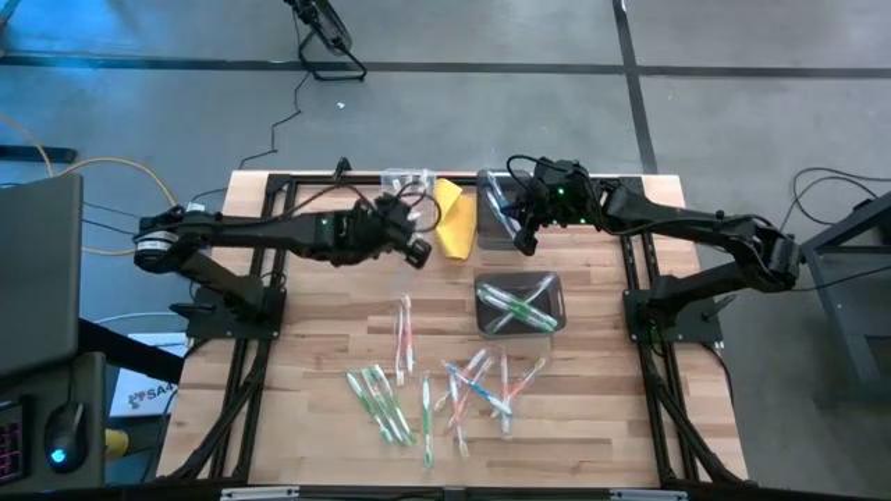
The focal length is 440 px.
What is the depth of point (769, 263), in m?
0.68
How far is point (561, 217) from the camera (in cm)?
83.5
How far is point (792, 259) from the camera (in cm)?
67.1
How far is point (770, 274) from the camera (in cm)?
66.3
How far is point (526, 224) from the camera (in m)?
0.87
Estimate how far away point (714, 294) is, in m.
0.81
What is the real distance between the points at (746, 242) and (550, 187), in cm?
36.0
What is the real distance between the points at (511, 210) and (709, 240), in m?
0.36
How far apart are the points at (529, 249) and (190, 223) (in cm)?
58.1
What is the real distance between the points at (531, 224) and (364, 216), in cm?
33.0
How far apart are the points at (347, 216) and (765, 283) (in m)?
0.67
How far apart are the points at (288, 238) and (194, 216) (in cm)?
13.7
